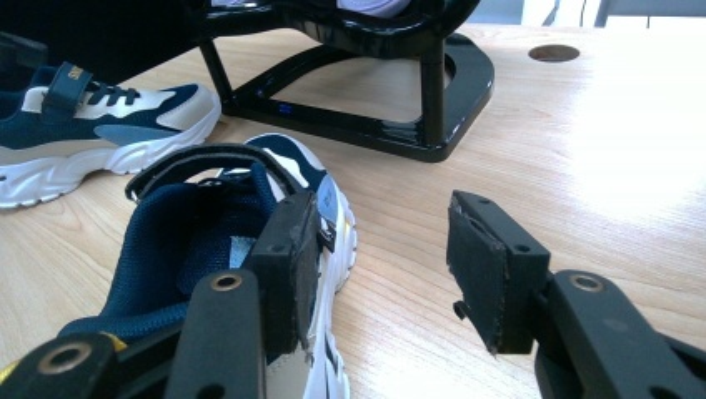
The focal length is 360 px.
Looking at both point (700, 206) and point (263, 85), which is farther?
point (263, 85)

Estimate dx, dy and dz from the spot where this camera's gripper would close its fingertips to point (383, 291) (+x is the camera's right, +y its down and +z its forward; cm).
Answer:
(0.9, 4.3, 9.1)

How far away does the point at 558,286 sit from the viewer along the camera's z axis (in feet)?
0.220

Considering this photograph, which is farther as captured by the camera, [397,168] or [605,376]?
[397,168]

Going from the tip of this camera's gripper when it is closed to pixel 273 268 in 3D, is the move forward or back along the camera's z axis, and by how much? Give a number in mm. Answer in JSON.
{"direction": "back", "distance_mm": 41}

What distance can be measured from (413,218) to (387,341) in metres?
0.087

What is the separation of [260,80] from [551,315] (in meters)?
0.421

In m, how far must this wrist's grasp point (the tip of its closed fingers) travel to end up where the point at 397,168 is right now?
0.176

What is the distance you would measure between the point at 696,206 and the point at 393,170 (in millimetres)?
187

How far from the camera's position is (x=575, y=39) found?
409 millimetres

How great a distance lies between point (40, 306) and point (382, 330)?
8.86 inches

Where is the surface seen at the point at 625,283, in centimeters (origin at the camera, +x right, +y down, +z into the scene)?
(14.0, 4.3, 18.3)

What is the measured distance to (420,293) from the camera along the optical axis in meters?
0.199

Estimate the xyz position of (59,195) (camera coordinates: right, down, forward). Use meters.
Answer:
(-0.268, -0.004, 0.329)

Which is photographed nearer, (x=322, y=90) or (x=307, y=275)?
(x=307, y=275)

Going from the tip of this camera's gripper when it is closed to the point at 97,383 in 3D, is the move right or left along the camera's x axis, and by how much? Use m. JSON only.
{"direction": "left", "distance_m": 0.044}

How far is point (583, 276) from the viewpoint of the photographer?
0.227 feet

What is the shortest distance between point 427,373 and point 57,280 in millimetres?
257

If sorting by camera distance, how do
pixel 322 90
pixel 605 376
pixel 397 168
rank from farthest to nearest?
pixel 322 90
pixel 397 168
pixel 605 376

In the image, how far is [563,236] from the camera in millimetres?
210

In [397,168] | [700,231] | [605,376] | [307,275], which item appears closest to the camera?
[605,376]

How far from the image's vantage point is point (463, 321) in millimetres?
183

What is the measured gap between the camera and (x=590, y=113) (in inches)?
11.69

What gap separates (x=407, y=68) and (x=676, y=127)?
0.825 ft

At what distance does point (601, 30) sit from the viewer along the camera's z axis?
0.412 meters

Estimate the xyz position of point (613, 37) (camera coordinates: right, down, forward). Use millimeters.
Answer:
(290, -180, 396)

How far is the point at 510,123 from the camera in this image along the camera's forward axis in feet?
0.999
